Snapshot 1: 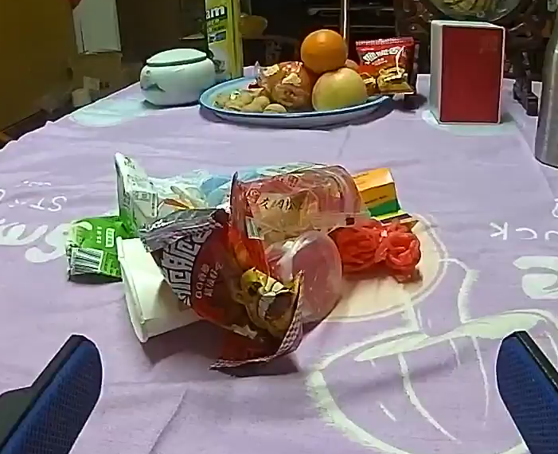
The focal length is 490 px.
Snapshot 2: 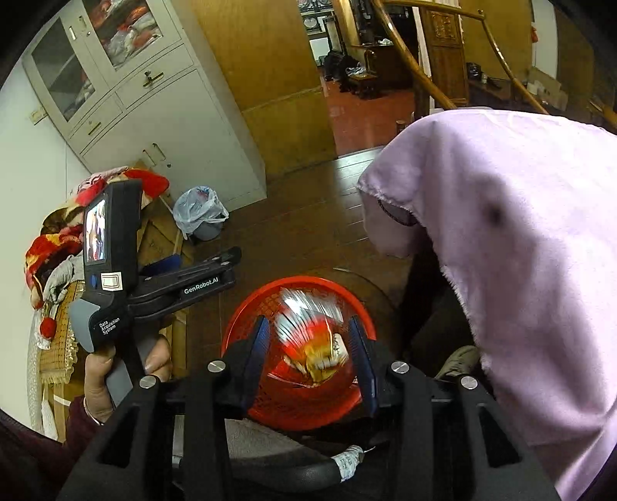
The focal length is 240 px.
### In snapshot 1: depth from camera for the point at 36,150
65.9 centimetres.

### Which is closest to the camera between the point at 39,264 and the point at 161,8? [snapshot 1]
Should be the point at 39,264.

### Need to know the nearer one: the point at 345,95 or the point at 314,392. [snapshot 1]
The point at 314,392 is in front.

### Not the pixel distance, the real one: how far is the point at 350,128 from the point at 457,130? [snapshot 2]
approx 204.7 centimetres

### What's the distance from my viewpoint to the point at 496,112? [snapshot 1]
Depth: 64.6 centimetres.

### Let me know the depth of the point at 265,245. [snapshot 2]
Its depth is about 113.9 centimetres.

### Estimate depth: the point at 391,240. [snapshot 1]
Close to 33.7 centimetres.

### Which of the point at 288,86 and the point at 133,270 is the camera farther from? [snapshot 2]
The point at 288,86 is deeper.

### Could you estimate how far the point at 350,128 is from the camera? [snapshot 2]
I'd say 185.9 centimetres.

